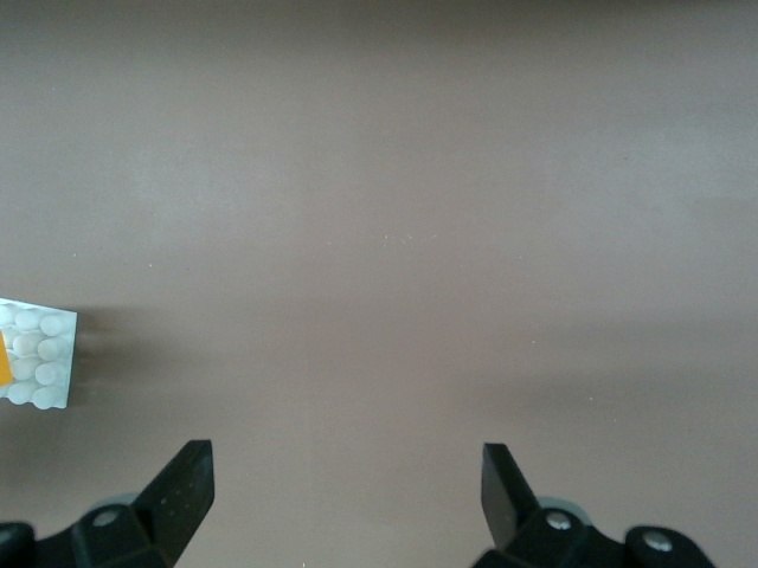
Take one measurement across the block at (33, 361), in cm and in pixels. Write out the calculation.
Physical size ≈ 12.5 cm
Opposite edges: (29, 401), (39, 305)
Apparent size = √((39 − 29)² + (401 − 305)²) = 97 px
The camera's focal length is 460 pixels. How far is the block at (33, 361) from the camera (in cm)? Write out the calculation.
Distance from the camera = focal length × physical size ÷ apparent size = 460 × 12.5 ÷ 97 = 59.3 cm
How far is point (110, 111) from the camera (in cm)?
55.0
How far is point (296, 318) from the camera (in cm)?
56.4
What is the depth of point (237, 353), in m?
0.573
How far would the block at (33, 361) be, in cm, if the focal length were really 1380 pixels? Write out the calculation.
Distance from the camera = focal length × physical size ÷ apparent size = 1380 × 12.5 ÷ 97 = 177.8 cm
